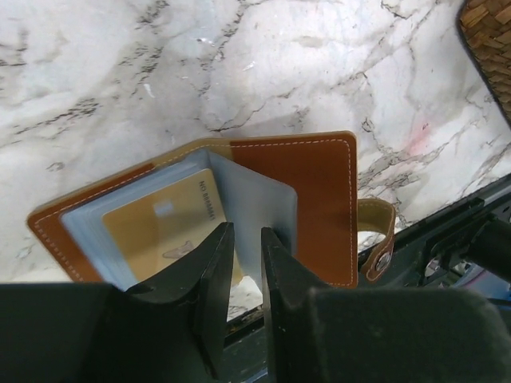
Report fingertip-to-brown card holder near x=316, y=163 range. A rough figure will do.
2 inches

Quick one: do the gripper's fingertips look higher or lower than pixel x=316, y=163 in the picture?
lower

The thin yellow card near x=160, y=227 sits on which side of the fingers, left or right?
left

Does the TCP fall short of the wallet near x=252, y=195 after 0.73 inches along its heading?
no

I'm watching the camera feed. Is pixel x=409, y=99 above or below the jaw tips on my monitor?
above

